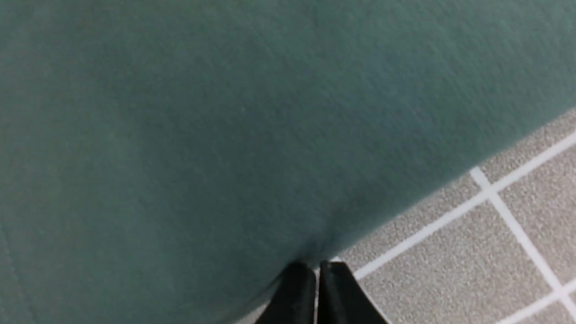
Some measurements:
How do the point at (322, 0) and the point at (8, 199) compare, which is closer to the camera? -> The point at (322, 0).
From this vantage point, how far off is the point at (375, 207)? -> ~137 mm.
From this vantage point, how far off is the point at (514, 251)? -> ~138 mm.
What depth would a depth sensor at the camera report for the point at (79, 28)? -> ~131 mm.
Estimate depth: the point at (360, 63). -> ~126 mm.
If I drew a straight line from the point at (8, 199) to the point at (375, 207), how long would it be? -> ~104 mm.
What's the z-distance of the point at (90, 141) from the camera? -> ~139 mm.
